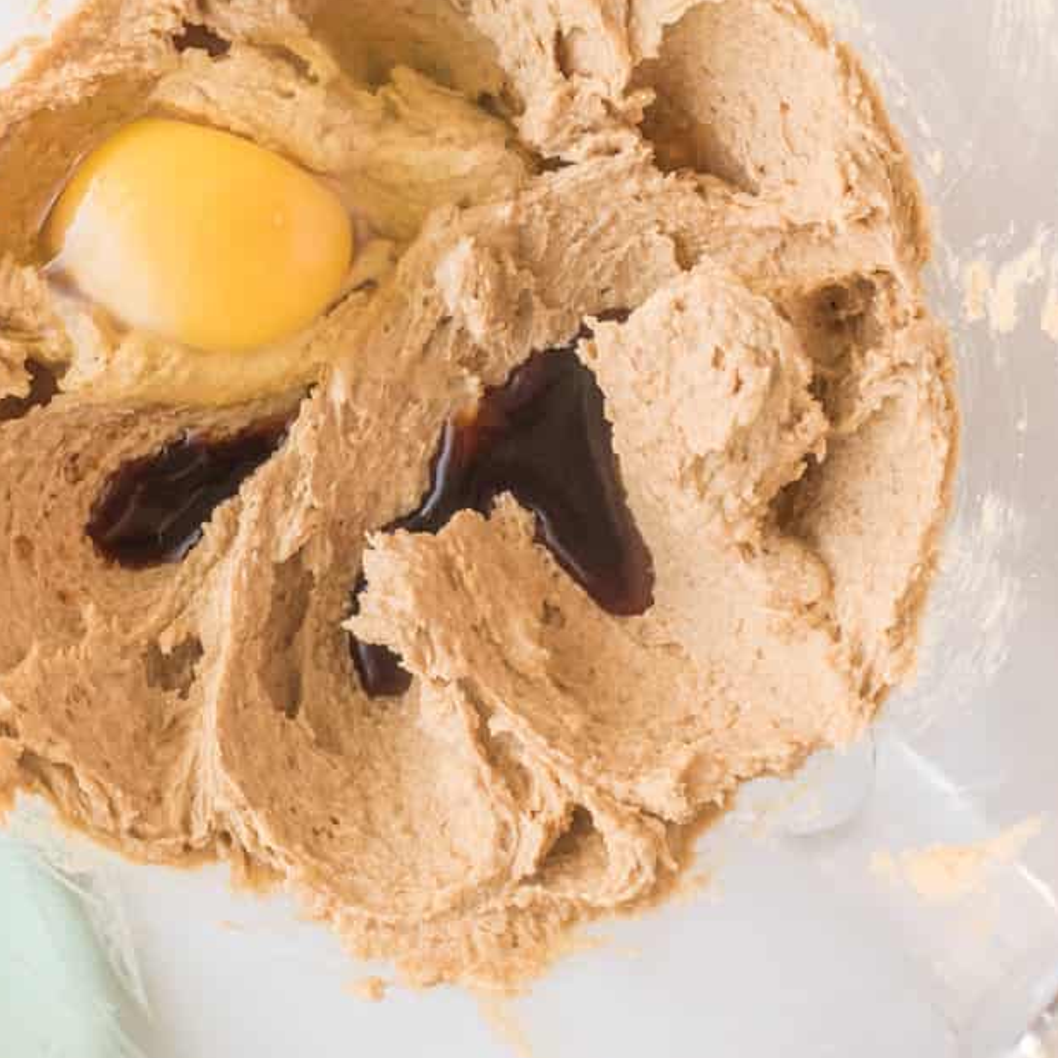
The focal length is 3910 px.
How about the raw egg, does it exceed 1.9 centimetres across?
Yes.
How far do you reckon the raw egg near (198, 237) is from the glass mixing bowl near (825, 892)?
I'd say 12.2 centimetres.
Quick one: depth of the raw egg?
Maybe 50.0 centimetres.
What's the depth of the cookie dough batter in this frame?
Maybe 50.1 centimetres.
